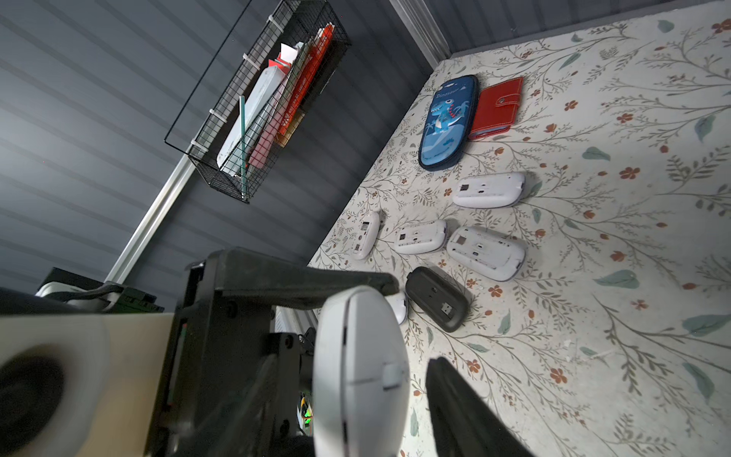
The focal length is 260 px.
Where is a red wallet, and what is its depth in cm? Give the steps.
Pixel: (498, 103)
Edge pixels: (477, 103), (516, 113)
Span in the image = sqrt((516 - 477)^2 + (113 - 103)^2) = 40 px
Real span ≈ 7.8 cm
Depth = focal length * real span / span in the image = 260 * 7.8 / 40 = 50.7 cm
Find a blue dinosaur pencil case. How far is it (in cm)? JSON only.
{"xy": [450, 115], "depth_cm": 52.5}
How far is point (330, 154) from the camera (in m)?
0.709
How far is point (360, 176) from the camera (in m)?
0.768
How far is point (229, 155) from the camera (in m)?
0.482
